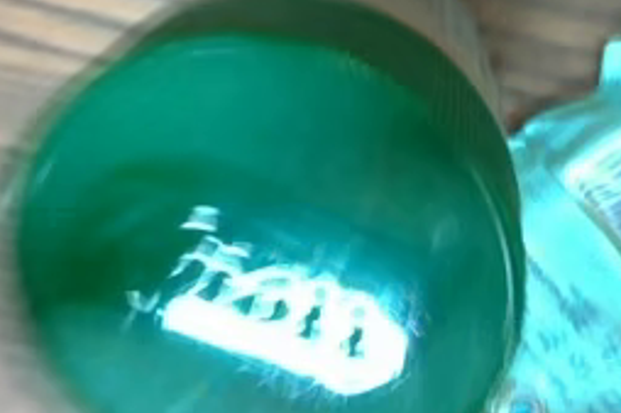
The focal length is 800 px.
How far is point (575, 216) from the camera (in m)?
0.153
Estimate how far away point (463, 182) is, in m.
0.087
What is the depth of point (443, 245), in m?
0.090
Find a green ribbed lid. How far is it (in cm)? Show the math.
Position in the image: (270, 250)
Edges: (15, 243), (519, 243)
Size in pixels = 519 − 15 = 504 px
Physical size ≈ 6.1 cm
Distance = focal length × physical size / size in pixels = 800 × 6.1 / 504 = 9.7 cm
